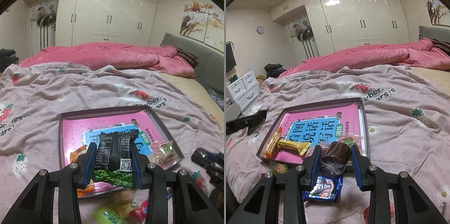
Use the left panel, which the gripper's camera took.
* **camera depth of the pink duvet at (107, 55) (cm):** 66.8
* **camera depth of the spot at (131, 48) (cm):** 121.9
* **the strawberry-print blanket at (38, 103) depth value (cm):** 31.6
